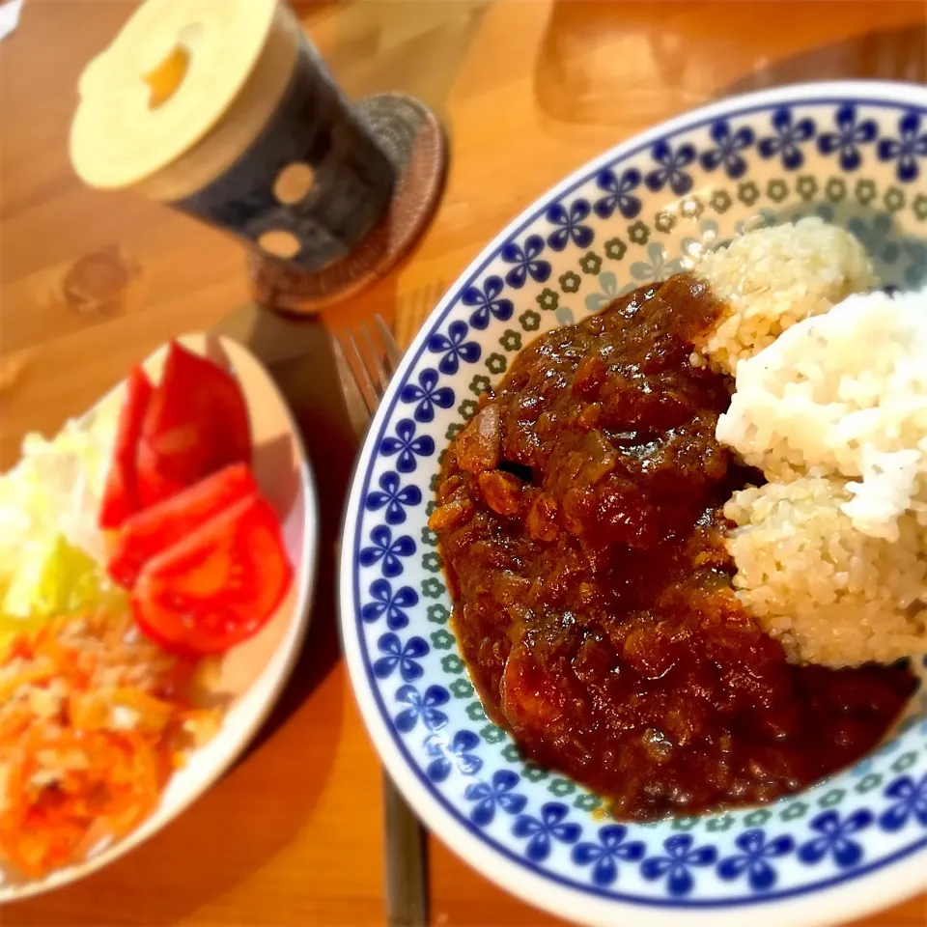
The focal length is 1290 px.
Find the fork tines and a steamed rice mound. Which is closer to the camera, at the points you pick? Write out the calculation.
Fork tines: pixel (365, 365), depth: about 44.5 cm
Steamed rice mound: pixel (778, 283), depth: about 35.6 cm
Depths: 35.6 < 44.5
Closer: steamed rice mound
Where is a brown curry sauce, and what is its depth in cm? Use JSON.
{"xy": [631, 575], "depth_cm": 34.9}
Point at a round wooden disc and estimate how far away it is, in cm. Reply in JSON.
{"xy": [392, 229], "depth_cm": 51.8}
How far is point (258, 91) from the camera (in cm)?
46.0
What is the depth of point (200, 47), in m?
0.476
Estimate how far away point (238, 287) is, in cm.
56.6
